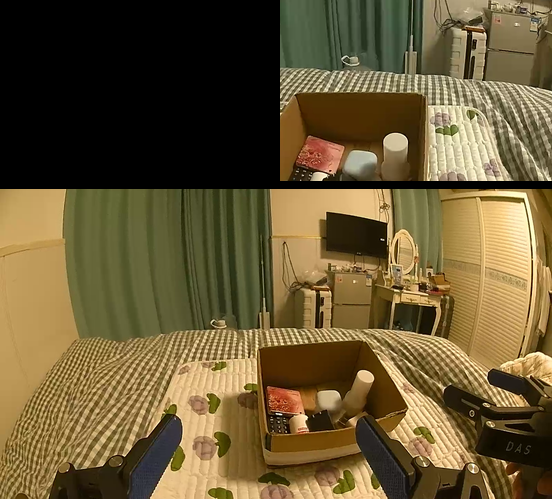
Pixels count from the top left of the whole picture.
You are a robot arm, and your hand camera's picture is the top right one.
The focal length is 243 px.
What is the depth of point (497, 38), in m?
1.674
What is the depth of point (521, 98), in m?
0.502
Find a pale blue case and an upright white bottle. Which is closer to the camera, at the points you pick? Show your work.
Pale blue case: at (359, 164), depth ≈ 34.8 cm
Upright white bottle: at (394, 158), depth ≈ 31.4 cm
Depths: 31.4 < 34.8
Closer: upright white bottle
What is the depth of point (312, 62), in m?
1.971
